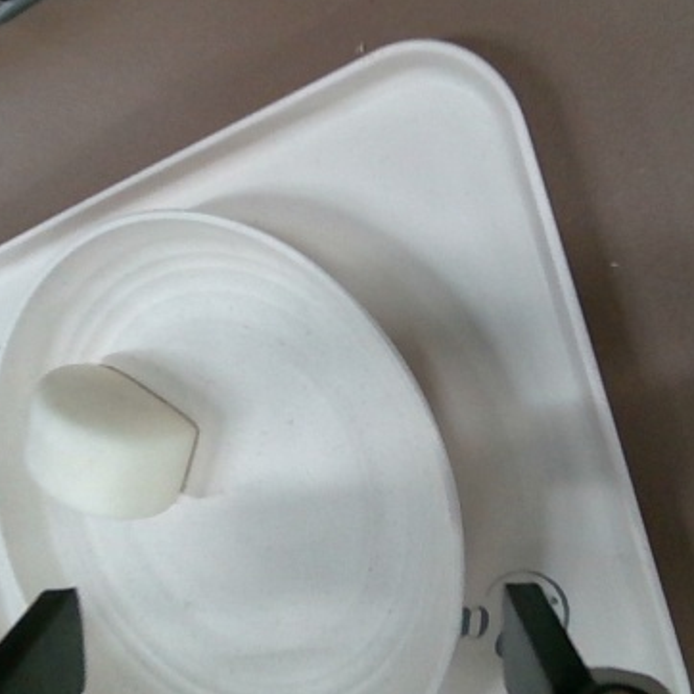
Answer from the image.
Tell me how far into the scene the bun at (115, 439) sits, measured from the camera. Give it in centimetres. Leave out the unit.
25.0
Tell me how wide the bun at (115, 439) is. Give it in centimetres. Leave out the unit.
5.7
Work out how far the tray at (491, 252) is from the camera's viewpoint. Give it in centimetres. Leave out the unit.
21.4
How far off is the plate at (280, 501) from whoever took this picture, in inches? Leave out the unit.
10.1
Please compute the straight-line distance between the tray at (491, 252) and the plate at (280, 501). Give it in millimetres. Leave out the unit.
113
